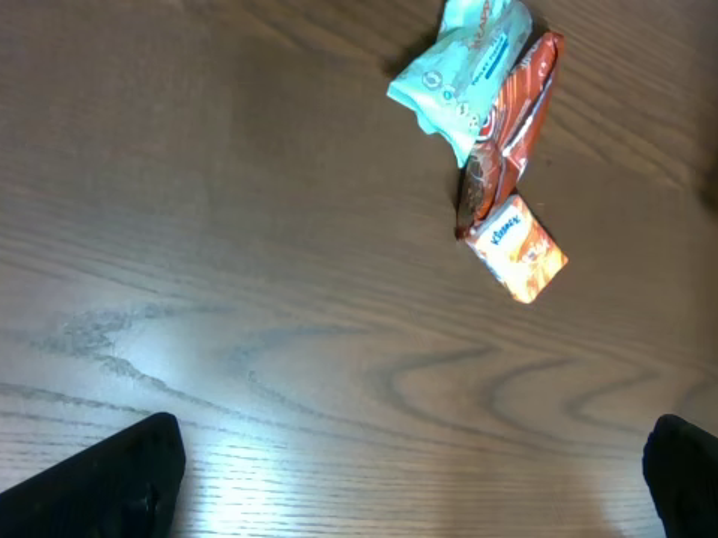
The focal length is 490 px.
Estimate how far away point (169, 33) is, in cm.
30.1
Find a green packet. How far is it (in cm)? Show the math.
Location: (446, 87)
Opposite edges: (424, 52), (498, 89)
Size in pixels = sqrt((498 - 424)^2 + (89 - 52)^2) = 83 px
Physical size: about 5.8 cm
Depth = focal length * physical size / size in pixels = 490 * 5.8 / 83 = 34.2 cm
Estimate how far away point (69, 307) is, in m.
0.301
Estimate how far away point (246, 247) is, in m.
0.334
